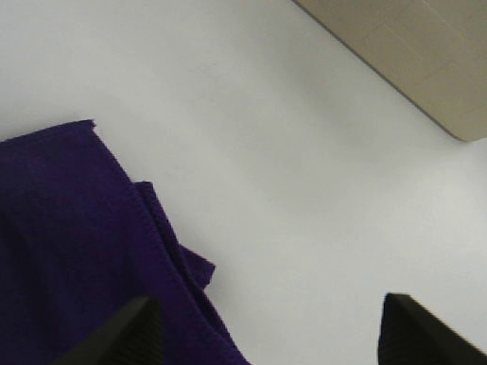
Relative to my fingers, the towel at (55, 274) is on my left.
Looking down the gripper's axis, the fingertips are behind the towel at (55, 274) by 0.080 meters.
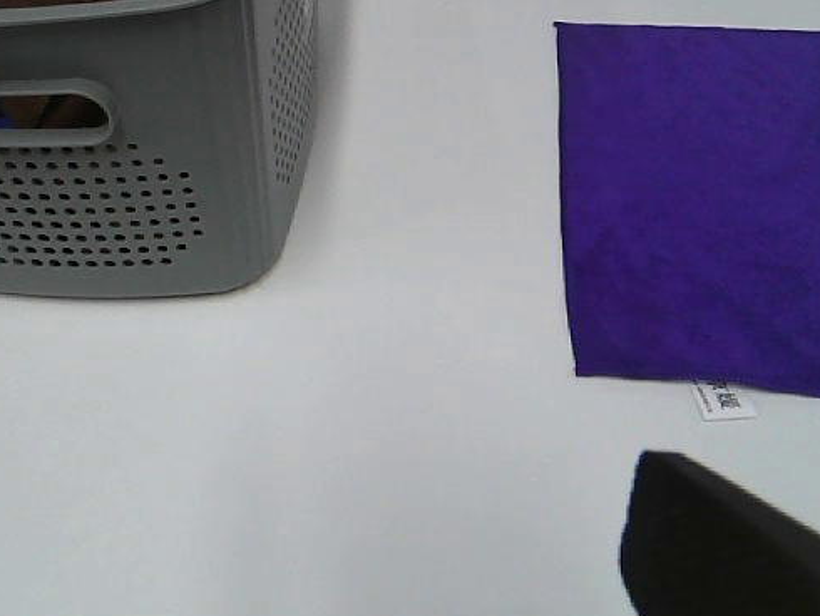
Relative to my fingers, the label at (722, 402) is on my right.
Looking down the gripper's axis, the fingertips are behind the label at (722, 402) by 0.260 meters.
